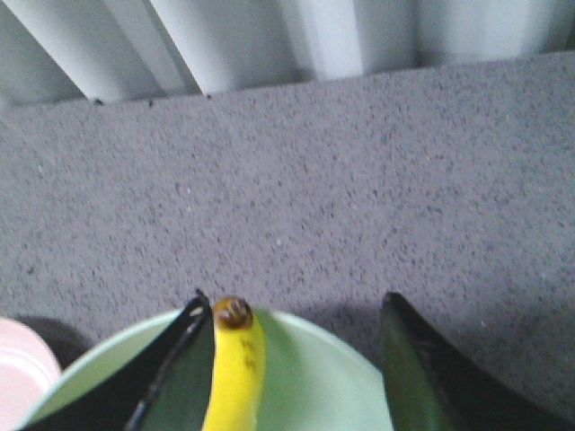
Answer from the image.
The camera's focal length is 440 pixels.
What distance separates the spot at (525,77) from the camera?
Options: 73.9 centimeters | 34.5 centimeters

34.5 centimeters

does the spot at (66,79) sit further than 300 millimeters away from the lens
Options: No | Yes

Yes

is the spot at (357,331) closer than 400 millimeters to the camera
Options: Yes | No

Yes

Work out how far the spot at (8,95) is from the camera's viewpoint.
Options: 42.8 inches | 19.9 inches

19.9 inches

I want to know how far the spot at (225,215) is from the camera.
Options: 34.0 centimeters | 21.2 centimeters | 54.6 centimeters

34.0 centimeters

